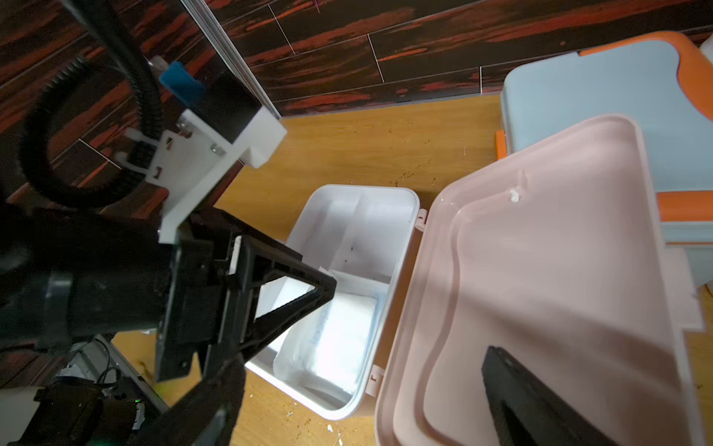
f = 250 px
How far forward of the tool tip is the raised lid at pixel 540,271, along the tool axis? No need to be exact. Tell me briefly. About 0.07 m.
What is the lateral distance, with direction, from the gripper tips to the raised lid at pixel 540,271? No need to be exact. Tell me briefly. For the raised lid at pixel 540,271: 0.12 m right.
